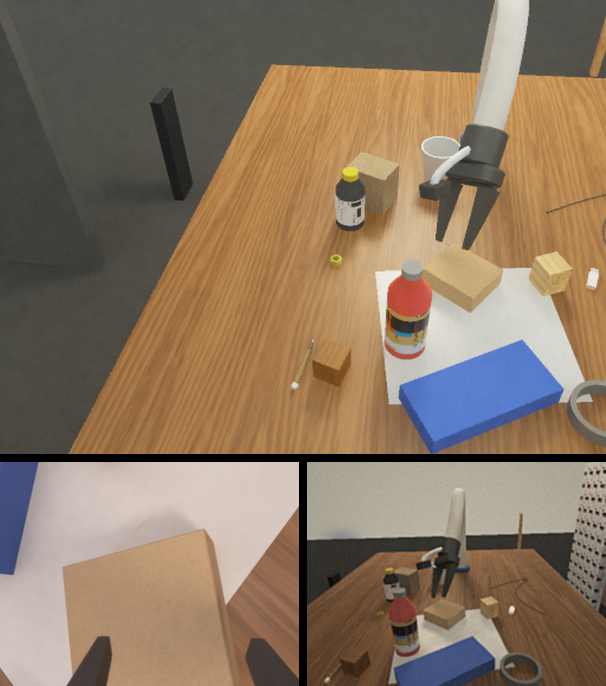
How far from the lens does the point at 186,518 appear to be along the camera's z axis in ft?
0.56

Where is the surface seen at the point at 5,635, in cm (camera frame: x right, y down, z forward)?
(-14.9, 6.4, 23.8)

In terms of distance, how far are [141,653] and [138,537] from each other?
0.09m

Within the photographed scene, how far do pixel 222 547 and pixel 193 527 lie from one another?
0.03m

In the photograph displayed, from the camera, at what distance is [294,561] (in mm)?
139

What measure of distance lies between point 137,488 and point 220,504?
6.9cm

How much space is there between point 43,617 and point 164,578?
0.473 feet

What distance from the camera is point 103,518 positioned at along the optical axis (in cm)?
20.1

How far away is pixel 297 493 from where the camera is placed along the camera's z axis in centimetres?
14.2

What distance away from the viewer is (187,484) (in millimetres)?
172

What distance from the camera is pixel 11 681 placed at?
22.9 cm

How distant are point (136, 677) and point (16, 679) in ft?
0.53

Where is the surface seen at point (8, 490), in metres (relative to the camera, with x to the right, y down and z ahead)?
(-0.133, -0.078, 0.219)

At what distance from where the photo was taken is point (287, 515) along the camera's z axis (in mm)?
143

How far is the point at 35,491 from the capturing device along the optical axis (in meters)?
0.24

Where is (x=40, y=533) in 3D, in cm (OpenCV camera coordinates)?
(-10.9, -4.1, 23.1)

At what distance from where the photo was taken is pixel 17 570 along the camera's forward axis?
240 millimetres
